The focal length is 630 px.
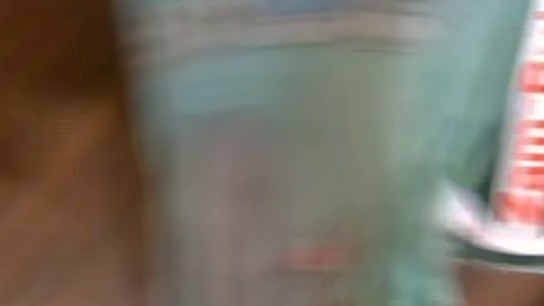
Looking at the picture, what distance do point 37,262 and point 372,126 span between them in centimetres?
7.9

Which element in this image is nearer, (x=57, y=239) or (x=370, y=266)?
(x=370, y=266)

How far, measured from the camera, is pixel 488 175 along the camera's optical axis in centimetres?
13.4

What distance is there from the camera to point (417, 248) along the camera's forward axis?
0.371ft

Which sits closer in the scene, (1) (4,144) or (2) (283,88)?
(2) (283,88)

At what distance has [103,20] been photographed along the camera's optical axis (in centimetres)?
13.3

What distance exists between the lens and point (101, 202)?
0.136 meters

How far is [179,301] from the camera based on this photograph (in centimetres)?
11.1

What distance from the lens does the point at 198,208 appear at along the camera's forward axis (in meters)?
0.110

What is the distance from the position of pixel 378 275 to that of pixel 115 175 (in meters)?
0.061

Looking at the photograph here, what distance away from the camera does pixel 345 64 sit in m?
0.110

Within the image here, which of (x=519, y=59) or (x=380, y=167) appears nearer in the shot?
(x=380, y=167)

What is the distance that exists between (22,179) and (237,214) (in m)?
0.055

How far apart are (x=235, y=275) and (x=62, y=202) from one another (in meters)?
0.049

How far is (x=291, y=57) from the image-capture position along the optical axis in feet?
0.360

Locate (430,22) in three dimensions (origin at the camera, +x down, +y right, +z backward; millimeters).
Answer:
(-22, 27, -114)

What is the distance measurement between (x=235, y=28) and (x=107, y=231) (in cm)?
5.6

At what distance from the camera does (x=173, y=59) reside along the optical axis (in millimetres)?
112

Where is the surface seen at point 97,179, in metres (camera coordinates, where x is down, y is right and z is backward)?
(0.006, -0.039, -0.136)

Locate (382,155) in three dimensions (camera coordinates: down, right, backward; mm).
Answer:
(1, 18, -110)

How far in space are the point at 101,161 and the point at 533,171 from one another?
0.090 metres
